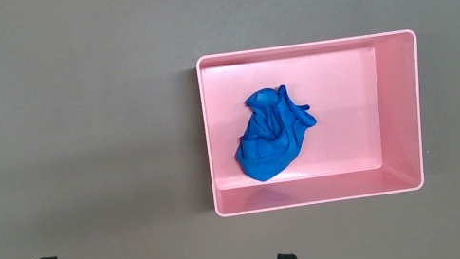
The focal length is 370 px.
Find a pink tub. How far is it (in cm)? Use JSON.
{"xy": [315, 199], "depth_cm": 56.5}
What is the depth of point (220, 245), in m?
0.664
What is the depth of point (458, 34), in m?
0.618
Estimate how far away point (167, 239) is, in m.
0.661
